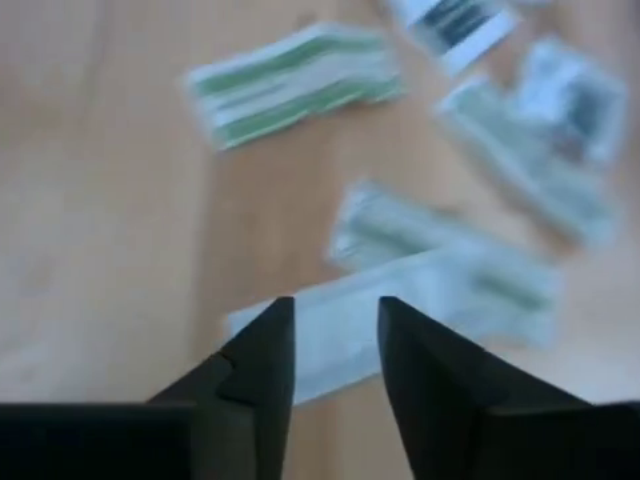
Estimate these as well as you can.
The estimated depth of the long pale packet at (340, 331) from the camera is 14.4cm.
Comparing the spot at pixel (607, 374) with the spot at pixel (139, 126), the nearer to the camera is the spot at pixel (139, 126).
The distance from the camera to the spot at pixel (236, 231) is 14.5cm.
The depth of the spot at pixel (92, 228) is 13.2cm.
The spot at pixel (223, 356) appears at a camera distance of 7.2cm.
